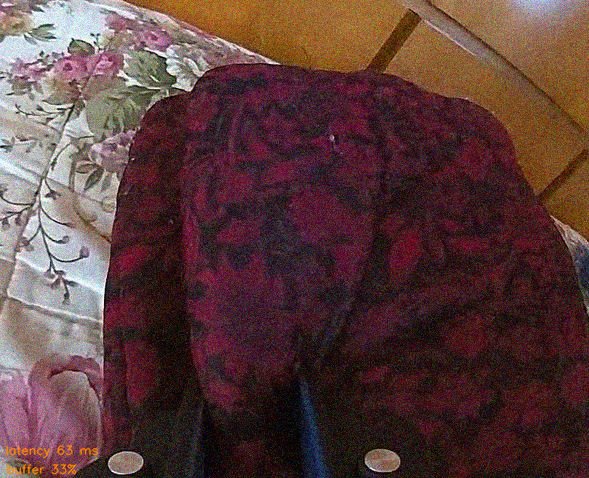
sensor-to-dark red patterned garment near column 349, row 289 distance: 5.0 in
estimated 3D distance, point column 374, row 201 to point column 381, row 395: 2.3 in
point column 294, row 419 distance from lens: 4.1 in
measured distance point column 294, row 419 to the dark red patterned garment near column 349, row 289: 1.6 in
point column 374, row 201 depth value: 5.5 in
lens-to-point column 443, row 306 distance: 5.3 in
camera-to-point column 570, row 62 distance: 21.5 in
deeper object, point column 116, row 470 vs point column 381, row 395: Point column 381, row 395
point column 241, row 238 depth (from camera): 4.8 in
